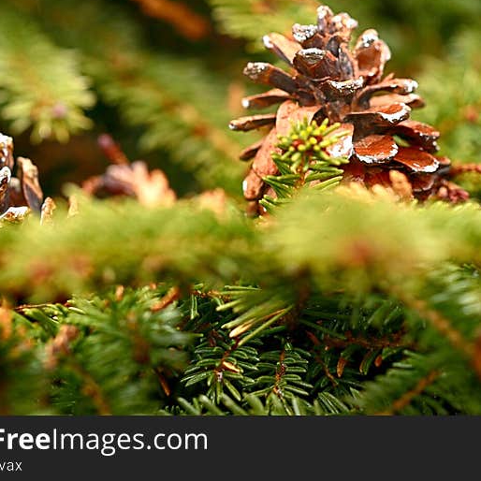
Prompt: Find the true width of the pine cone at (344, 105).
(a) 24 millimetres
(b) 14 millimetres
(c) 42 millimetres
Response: c

